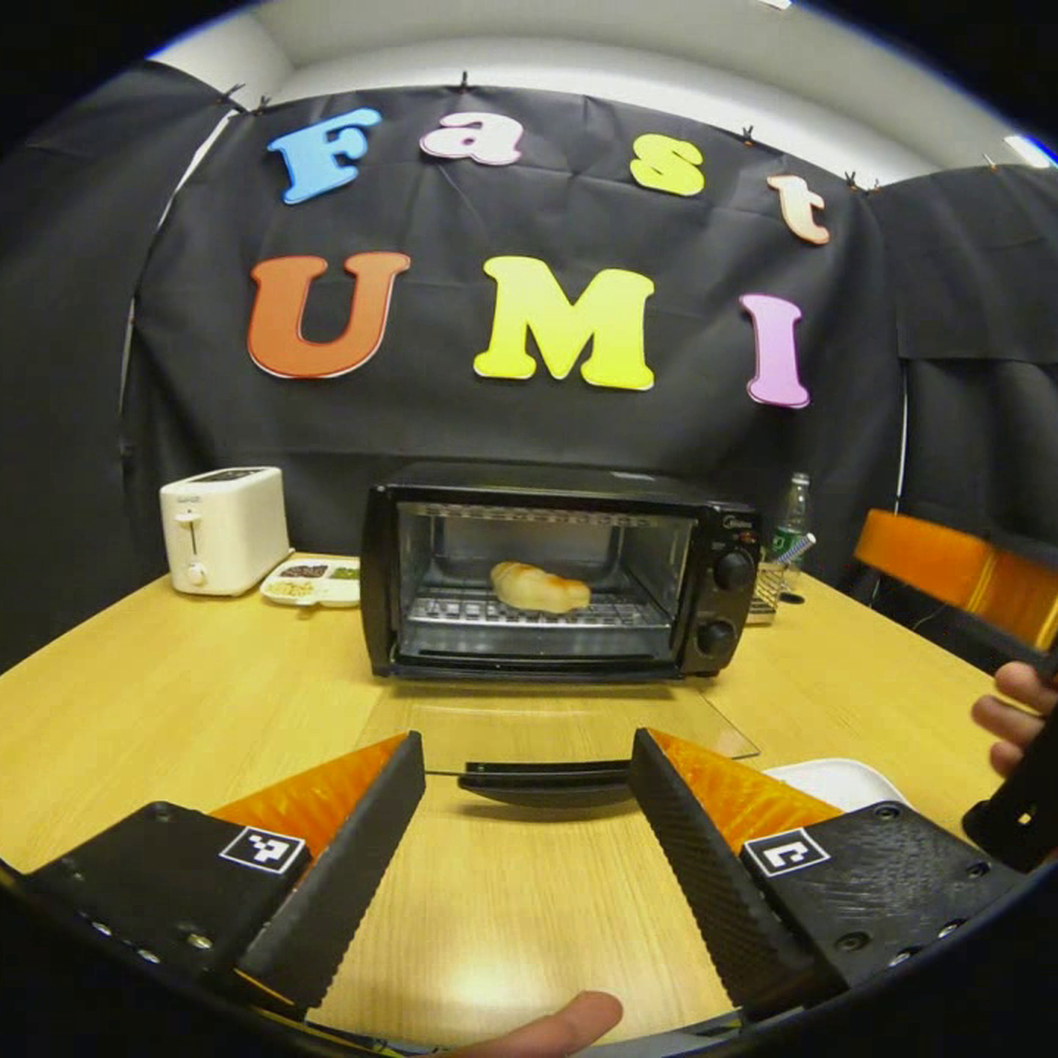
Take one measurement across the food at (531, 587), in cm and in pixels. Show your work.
True span ≈ 8.8 cm
Opposite edges: (492, 581), (590, 597)
Span in pixels = sqrt((590 - 492)^2 + (597 - 581)^2) = 99 px
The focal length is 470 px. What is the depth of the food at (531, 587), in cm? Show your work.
Distance = focal length * true span / span in pixels = 470 * 8.8 / 99 = 41.8 cm
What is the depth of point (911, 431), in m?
0.810
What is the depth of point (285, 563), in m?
0.612
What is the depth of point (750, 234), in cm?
74.6
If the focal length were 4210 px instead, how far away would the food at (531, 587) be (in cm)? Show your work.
Distance = focal length * true span / span in pixels = 4210 * 8.8 / 99 = 374.2 cm
